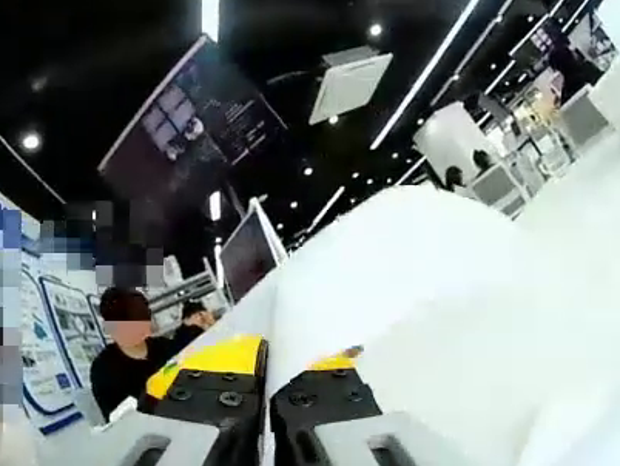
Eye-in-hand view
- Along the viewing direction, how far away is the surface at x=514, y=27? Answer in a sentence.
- In this image, the depth of the surface at x=514, y=27 is roughly 13.6 ft.
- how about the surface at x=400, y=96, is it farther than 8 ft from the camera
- Yes.
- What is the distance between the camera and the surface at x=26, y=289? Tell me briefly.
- The surface at x=26, y=289 is at a depth of 5.5 ft.
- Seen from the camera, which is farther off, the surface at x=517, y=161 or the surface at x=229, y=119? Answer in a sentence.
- Depth comparison of the surface at x=517, y=161 and the surface at x=229, y=119: the farther is the surface at x=517, y=161.
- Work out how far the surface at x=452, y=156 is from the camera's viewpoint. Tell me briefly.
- The depth at the surface at x=452, y=156 is 20.0 ft.
